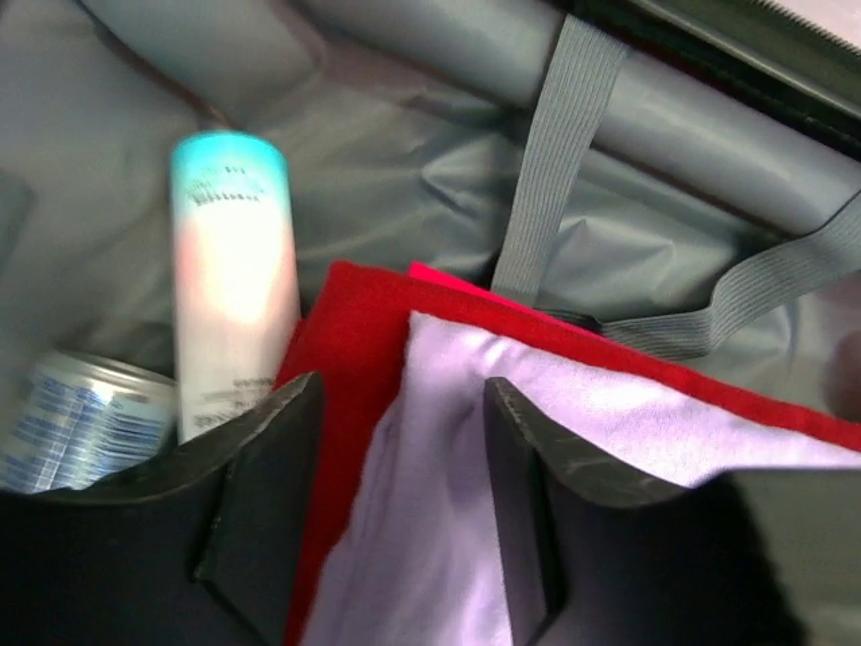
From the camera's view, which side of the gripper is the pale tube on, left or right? left
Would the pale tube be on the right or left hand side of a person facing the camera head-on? right
